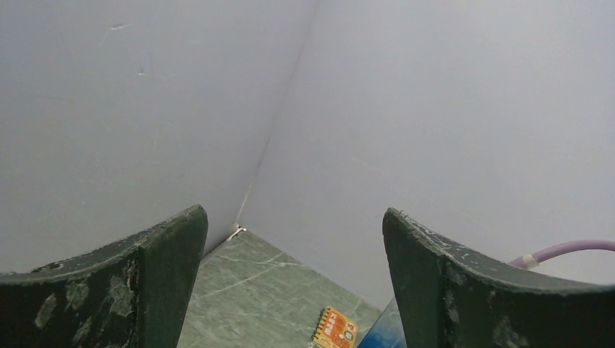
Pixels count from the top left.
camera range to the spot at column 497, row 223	25.1 inches
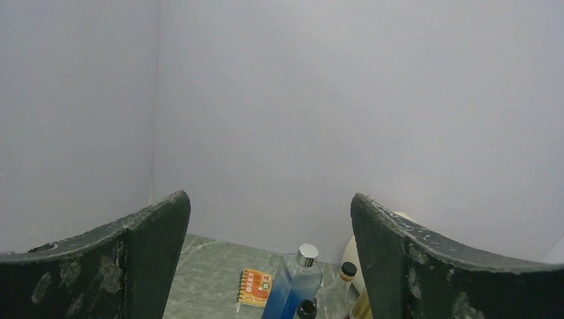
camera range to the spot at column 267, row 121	28.4 inches
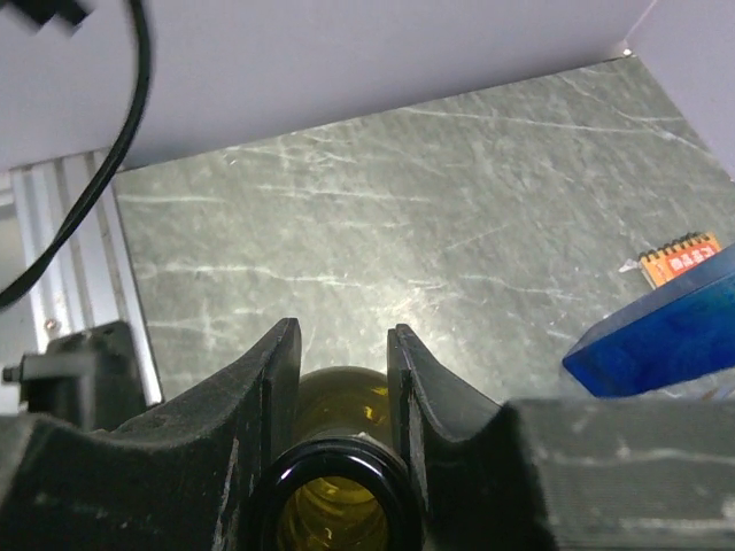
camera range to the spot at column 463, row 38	22.9 inches
